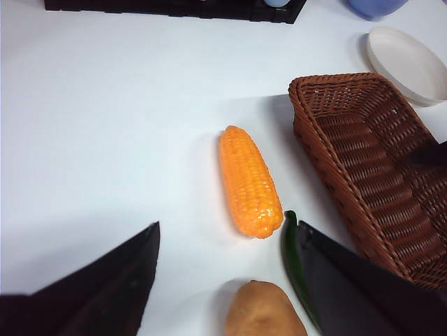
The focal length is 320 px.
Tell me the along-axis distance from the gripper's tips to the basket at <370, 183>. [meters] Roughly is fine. roughly 0.27 m
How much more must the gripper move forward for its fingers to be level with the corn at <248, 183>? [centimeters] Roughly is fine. roughly 18 cm
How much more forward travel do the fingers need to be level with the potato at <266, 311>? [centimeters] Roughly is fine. roughly 7 cm
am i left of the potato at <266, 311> yep
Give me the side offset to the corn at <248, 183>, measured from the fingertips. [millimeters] right 20 mm
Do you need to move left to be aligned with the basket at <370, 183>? nope
